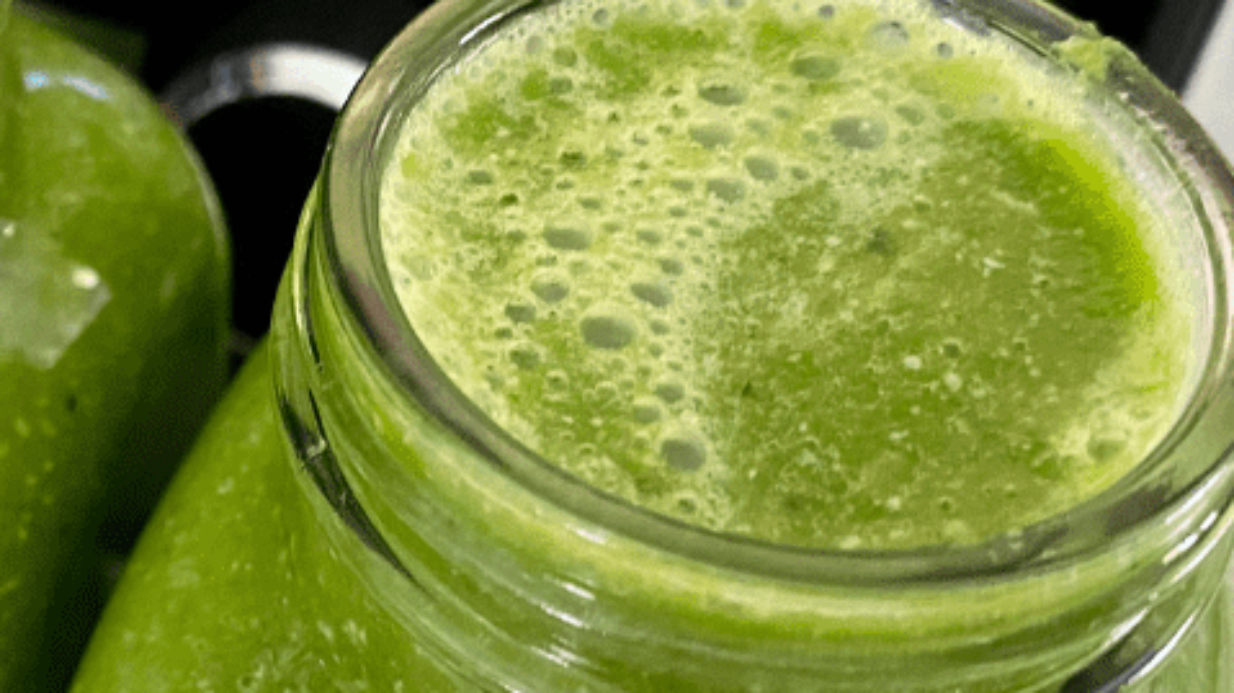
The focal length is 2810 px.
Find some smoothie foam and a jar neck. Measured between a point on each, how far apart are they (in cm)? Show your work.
Smoothie foam: at (792, 264), depth ≈ 17.9 cm
Jar neck: at (714, 591), depth ≈ 16.1 cm
Offset across the image ≈ 2.2 cm
Depth offset = 17.9 - 16.1 = 1.8 cm
Distance = sqrt(offset across the image^2 + depth offset^2) = sqrt(2.2^2 + 1.8^2) = 2.8 cm
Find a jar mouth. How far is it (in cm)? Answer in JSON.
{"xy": [810, 573], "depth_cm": 15.8}
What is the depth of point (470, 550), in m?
0.168
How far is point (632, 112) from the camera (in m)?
0.188
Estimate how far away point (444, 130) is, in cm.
18.6
